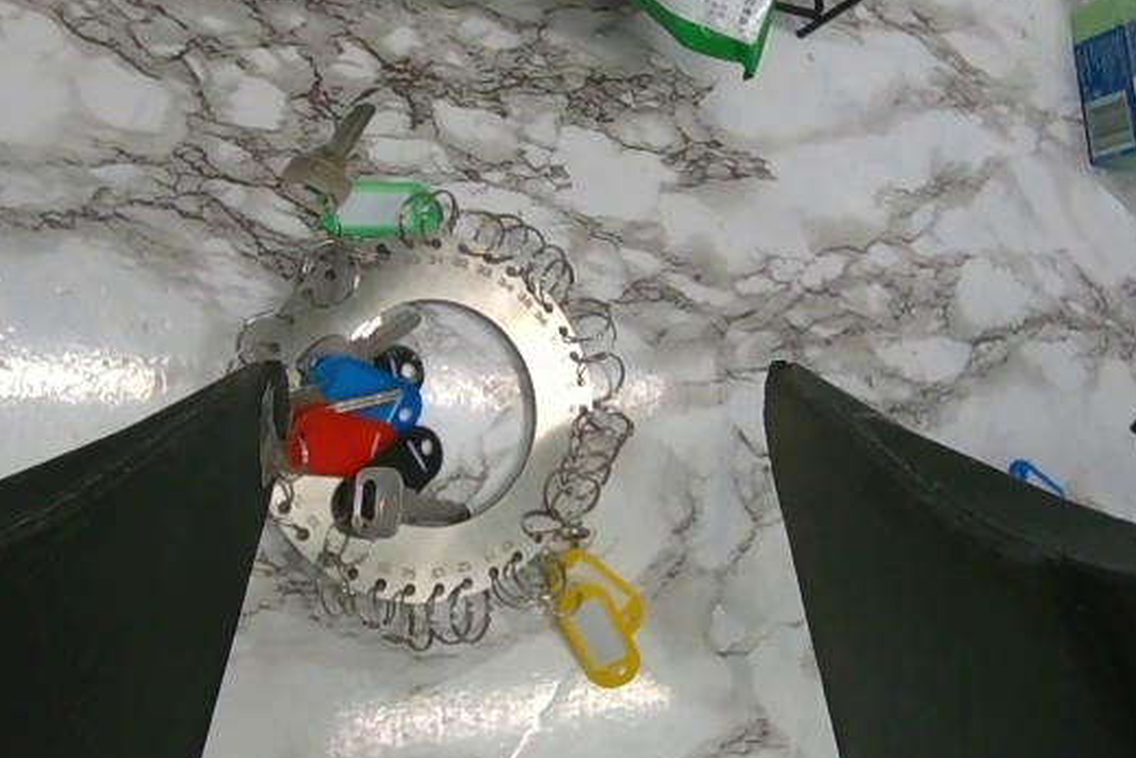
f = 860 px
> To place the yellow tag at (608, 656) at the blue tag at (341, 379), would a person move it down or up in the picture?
up
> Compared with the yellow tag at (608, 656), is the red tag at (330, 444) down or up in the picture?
up
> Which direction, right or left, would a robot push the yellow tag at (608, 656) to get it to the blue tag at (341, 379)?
left
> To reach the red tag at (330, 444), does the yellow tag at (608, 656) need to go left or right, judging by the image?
left
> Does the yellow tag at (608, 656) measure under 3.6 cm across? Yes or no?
yes
